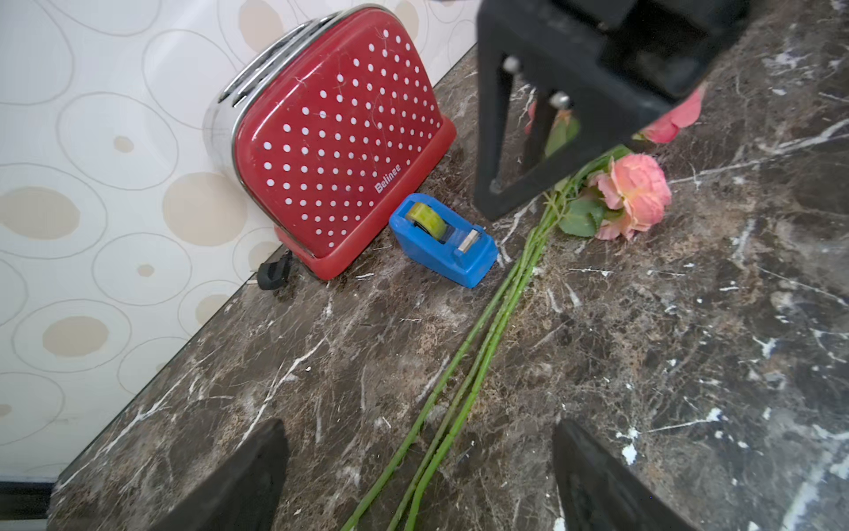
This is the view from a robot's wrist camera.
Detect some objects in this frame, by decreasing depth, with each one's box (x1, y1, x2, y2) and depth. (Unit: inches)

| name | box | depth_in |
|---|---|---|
| blue tape dispenser | [389, 193, 498, 288] | 12.1 |
| red polka dot toaster | [203, 5, 456, 280] | 12.0 |
| pink flower | [589, 154, 671, 239] | 9.4 |

